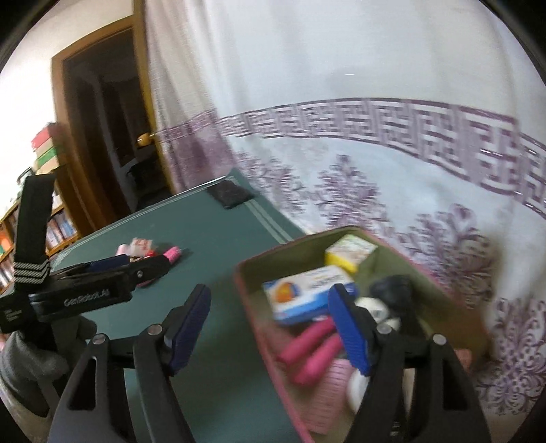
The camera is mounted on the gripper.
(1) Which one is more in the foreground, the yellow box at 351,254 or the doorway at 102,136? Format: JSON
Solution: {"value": "yellow box"}
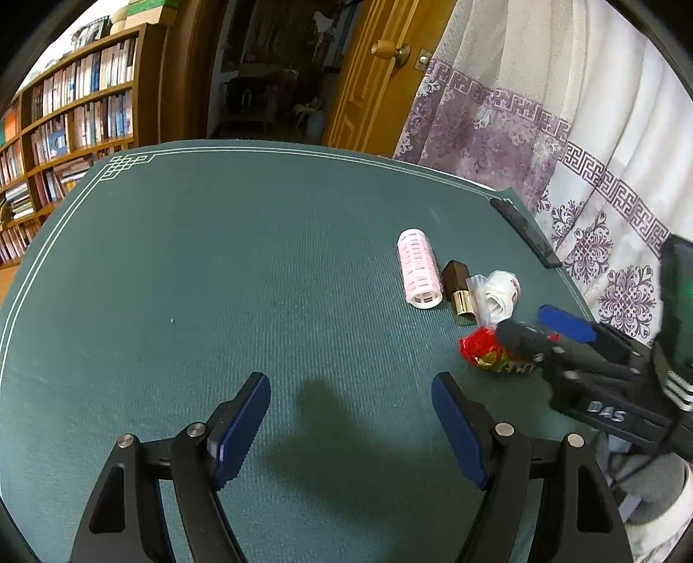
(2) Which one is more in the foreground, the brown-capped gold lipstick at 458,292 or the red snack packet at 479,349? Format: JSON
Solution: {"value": "red snack packet"}
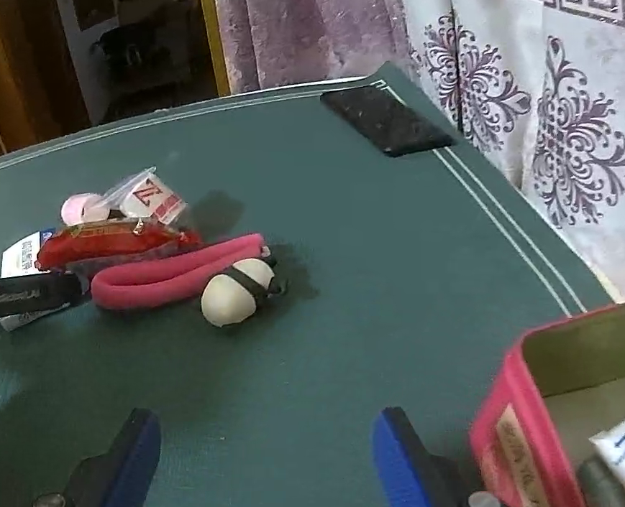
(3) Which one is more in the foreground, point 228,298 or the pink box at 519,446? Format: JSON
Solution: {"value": "pink box at 519,446"}
